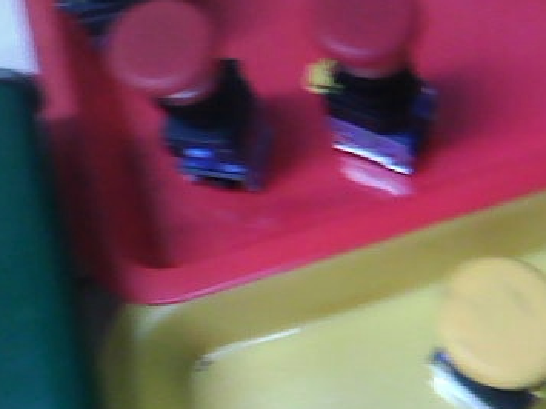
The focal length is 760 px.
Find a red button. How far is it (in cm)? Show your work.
Position in the image: (365, 9)
Opposite edges: (312, 20), (419, 20)
Size in the image = 419 - 312 = 107 px
Actual size ~ 3.5 cm
Distance from the camera = focal length * actual size / size in the image = 760 * 3.5 / 107 = 24.9 cm
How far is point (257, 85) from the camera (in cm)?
33.7
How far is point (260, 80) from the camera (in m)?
0.34
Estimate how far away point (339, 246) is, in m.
0.27
